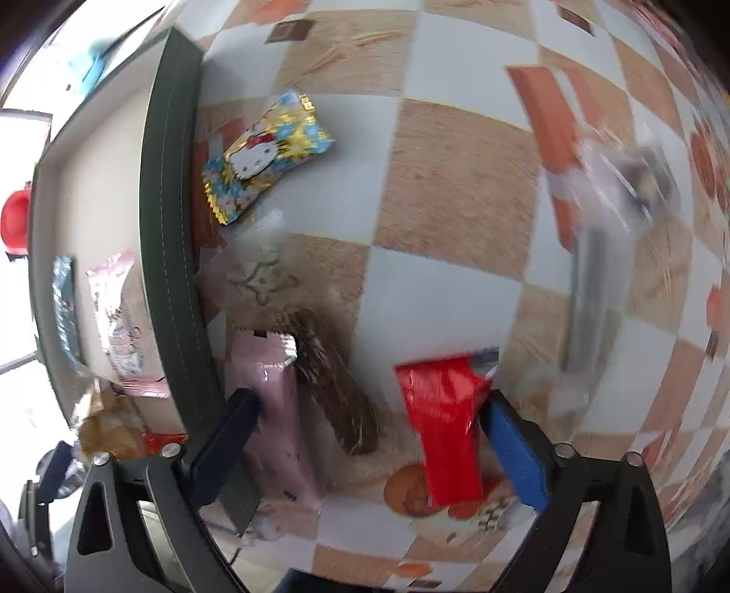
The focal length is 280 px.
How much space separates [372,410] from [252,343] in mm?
98

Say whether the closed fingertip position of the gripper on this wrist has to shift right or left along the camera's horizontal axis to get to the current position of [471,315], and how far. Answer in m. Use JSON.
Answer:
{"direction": "right", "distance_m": 0.070}

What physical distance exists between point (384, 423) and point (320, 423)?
0.051 meters

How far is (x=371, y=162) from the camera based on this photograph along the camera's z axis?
0.166 metres

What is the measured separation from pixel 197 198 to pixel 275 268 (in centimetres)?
9.6

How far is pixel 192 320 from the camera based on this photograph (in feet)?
0.612

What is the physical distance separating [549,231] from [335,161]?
15.7 centimetres

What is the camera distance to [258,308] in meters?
0.194

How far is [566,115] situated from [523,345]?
0.189m

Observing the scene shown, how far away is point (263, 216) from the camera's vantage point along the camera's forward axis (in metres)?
0.181

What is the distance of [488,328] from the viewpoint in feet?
0.584

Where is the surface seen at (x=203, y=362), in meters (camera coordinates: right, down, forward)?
(-0.131, 0.045, 0.194)

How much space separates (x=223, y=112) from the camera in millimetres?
170

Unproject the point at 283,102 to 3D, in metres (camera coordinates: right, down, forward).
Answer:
(-0.059, -0.144, 0.150)

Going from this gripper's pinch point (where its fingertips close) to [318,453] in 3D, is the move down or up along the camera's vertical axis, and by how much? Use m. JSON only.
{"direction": "down", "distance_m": 0.090}

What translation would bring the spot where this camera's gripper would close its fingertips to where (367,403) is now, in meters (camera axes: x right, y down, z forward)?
(0.000, 0.033, 0.064)

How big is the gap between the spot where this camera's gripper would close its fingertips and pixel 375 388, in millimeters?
69

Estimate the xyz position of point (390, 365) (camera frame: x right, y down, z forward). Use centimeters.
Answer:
(1.7, 4.1, 19.0)

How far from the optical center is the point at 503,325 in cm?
17.6

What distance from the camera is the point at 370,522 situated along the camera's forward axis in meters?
0.225

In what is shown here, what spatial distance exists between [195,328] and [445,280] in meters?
0.190

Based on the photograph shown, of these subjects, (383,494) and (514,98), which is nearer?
(514,98)

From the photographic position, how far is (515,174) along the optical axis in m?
0.155
